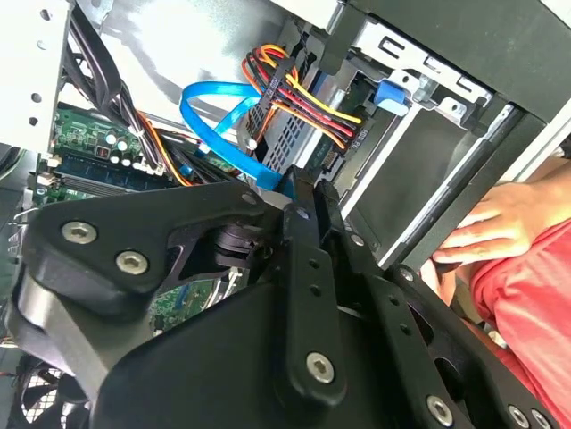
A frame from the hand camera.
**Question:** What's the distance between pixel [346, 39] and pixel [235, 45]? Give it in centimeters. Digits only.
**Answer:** 17.7

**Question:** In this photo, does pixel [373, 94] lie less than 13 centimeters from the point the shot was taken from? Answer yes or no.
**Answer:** No.

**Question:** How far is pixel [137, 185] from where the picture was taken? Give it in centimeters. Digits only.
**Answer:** 30.4

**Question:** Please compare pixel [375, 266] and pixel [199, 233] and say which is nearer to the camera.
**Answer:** pixel [199, 233]

